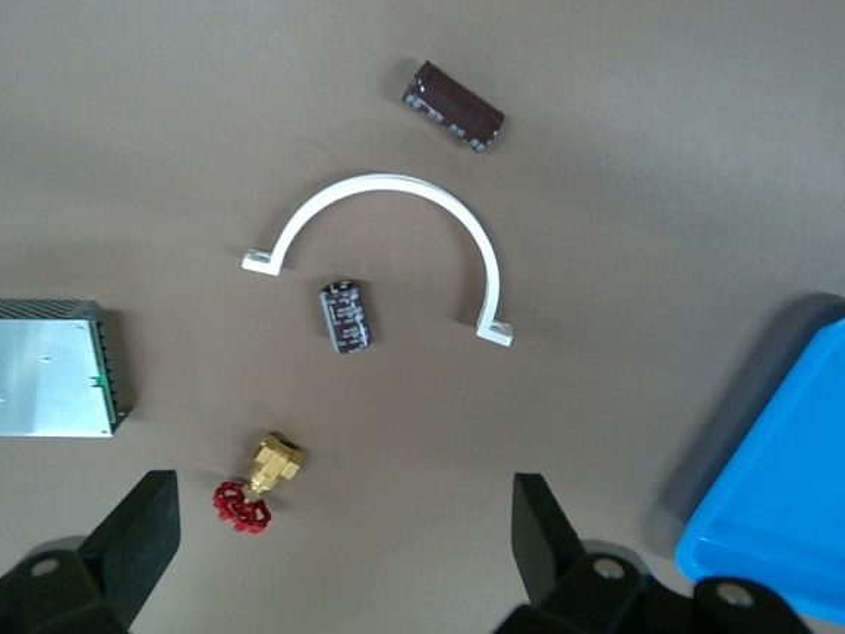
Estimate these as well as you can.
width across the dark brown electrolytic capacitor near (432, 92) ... 25 mm
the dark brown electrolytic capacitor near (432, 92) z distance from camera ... 349 mm
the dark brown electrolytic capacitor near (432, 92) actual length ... 61 mm
